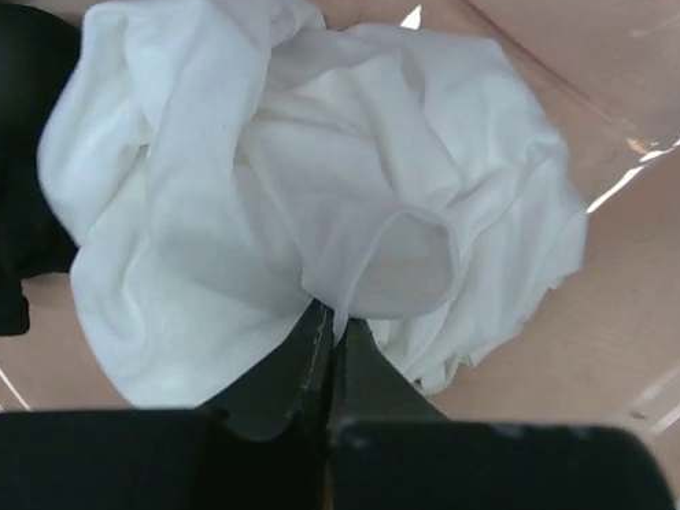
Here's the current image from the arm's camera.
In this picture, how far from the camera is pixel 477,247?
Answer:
0.170 m
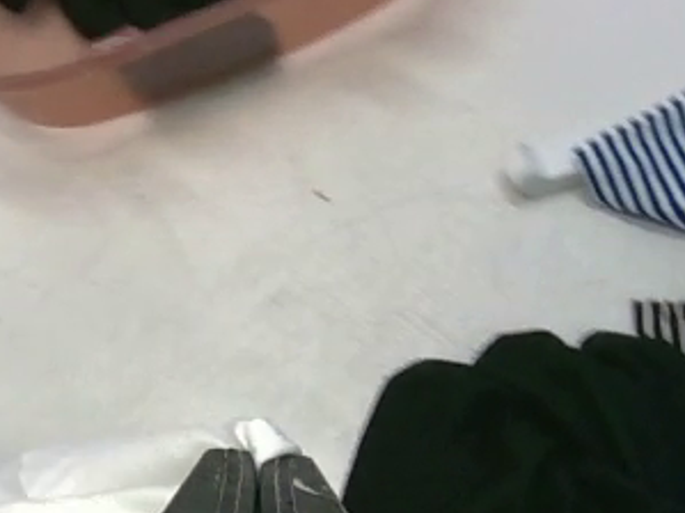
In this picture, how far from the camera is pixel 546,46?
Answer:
0.672 m
